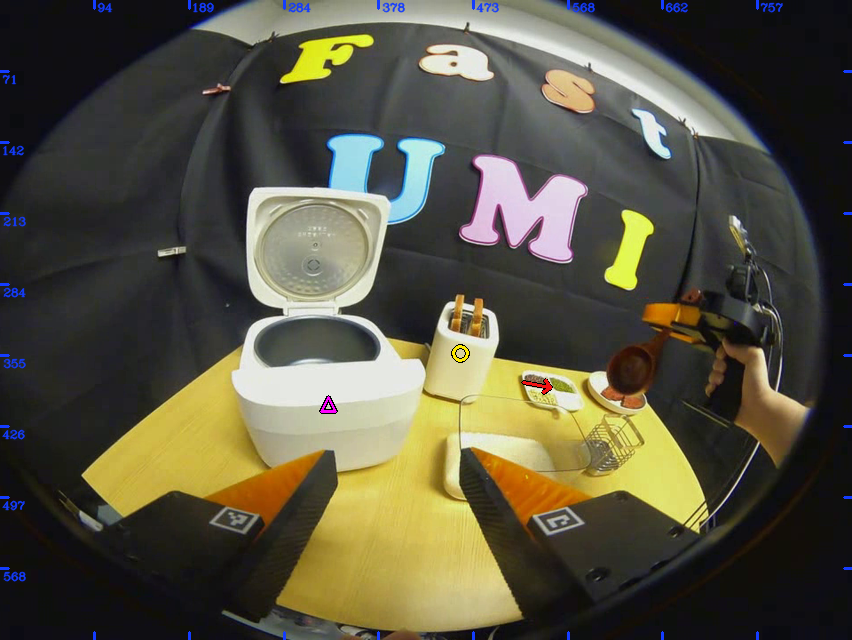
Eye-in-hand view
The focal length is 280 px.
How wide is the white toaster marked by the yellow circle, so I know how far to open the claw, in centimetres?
approximately 12.3 centimeters
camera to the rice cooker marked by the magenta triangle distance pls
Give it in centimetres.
approximately 26.7 centimeters
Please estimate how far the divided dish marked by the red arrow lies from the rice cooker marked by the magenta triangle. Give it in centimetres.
approximately 58.8 centimeters
